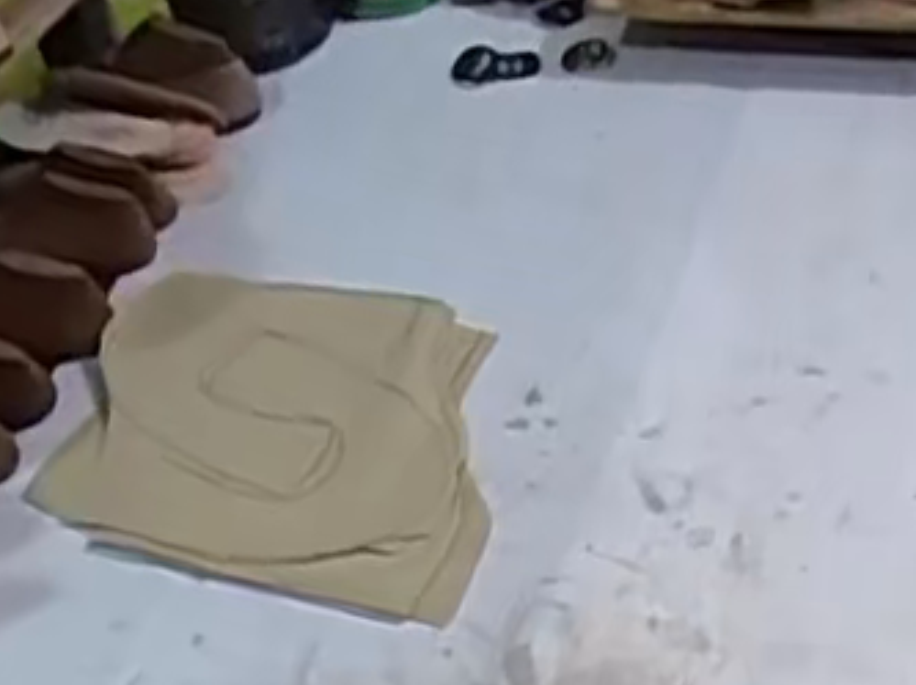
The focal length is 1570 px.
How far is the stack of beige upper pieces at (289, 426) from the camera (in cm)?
87.6
